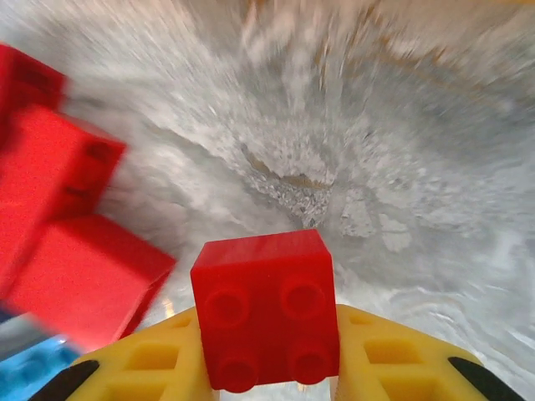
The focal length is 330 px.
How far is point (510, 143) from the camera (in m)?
0.132
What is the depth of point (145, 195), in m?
0.135
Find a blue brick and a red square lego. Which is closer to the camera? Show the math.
Blue brick: at (27, 371), depth ~ 11.8 cm
Red square lego: at (264, 288), depth ~ 7.0 cm
Depths: 7.0 < 11.8
Closer to the camera: red square lego
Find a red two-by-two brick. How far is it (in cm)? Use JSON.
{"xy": [58, 166], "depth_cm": 10.3}
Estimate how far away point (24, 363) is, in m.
0.119
